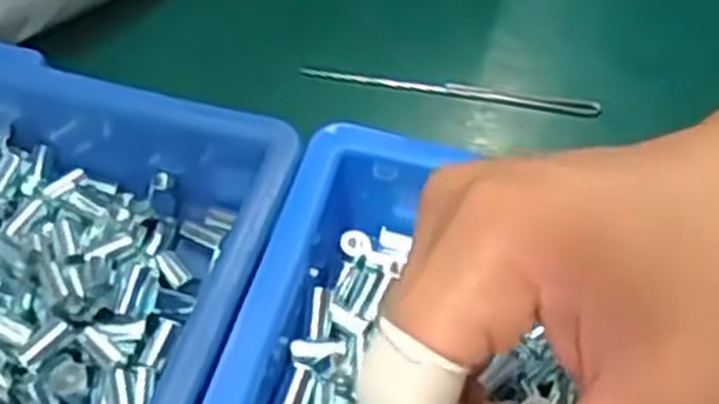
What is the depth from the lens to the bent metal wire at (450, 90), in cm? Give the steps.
Opposite edges: (301, 71), (602, 111)
True span parallel to the image plane ≈ 13.0 cm
Apparent span = √((602 - 301)² + (111 - 71)²) = 304 px
Focal length ≈ 960 px
Depth = focal length · true span / apparent span = 960 · 13.0 / 304 = 41.1 cm
